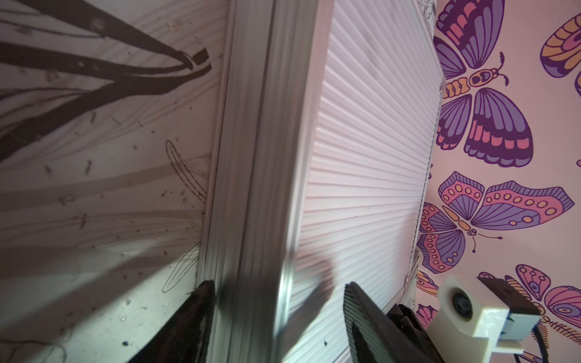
1. Who's closer to the camera, the surface at <414, 83> or the surface at <457, 166>? Format: JSON
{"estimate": "surface at <414, 83>"}
2. Would you say the surface at <101, 164> or the surface at <153, 287> is farther from the camera? Format: JSON
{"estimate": "surface at <153, 287>"}
3. Give the depth of the surface at <518, 87> relative to the camera. Measure in cm. Format: JSON
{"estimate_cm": 35.2}
4. Kindly provide the distance between the surface at <153, 287> and the surface at <101, 164>. Measure in cm. Format: JSON
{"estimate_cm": 6.0}
